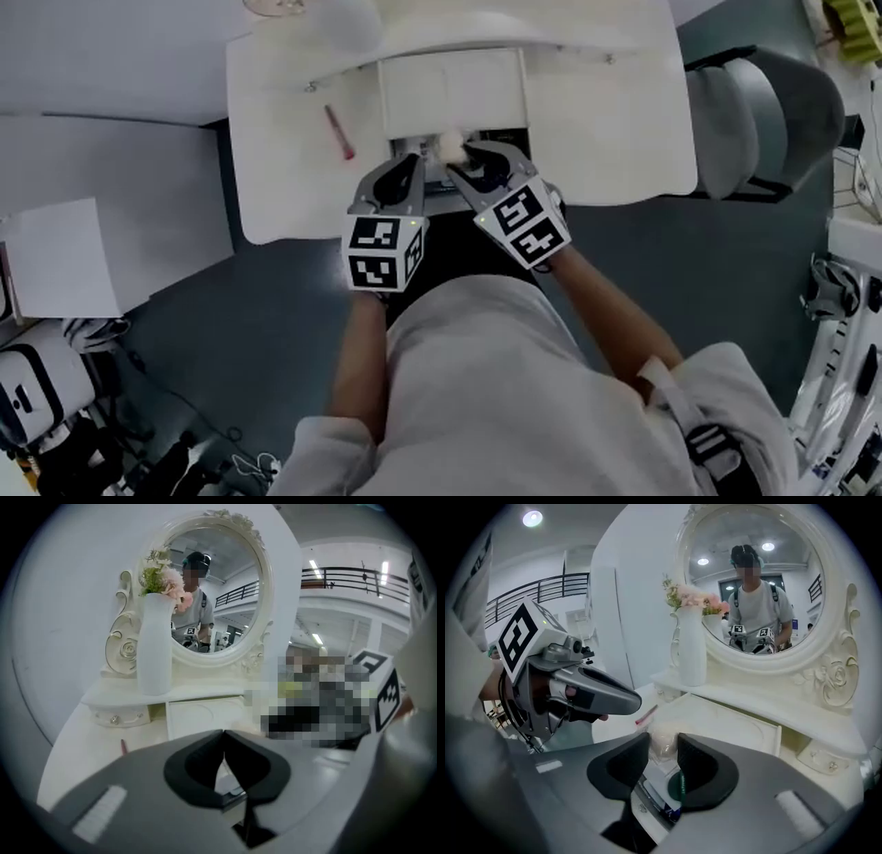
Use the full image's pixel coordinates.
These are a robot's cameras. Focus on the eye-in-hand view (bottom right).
camera distance difference the point at (656, 598) vs the point at (756, 667):
23 cm
the pale round makeup sponge at (662, 747) depth:
10 cm
more distant: the point at (662, 708) or the point at (610, 732):
the point at (610, 732)
camera-to-point at (703, 695) distance:
28 cm
the point at (690, 656) camera depth:
30 cm
camera-to-point at (717, 652) distance:
30 cm
distance from the pale round makeup sponge at (662, 747) to the point at (756, 667):
31 cm
